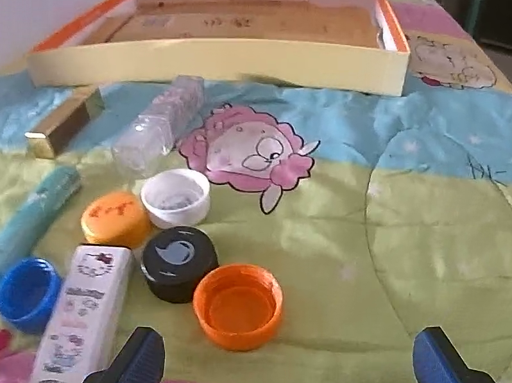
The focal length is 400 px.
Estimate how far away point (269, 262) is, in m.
0.159
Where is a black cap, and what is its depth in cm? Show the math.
Position in the image: (179, 257)
Endpoints: (152, 292), (201, 230)
Size in the image = sqrt((201 - 152)**2 + (292 - 230)**2) = 79 px
True size ~ 3.1 cm
Distance = focal length * true size / size in the image = 400 * 3.1 / 79 = 15.7 cm
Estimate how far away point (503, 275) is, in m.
0.157
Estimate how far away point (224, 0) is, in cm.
41.3
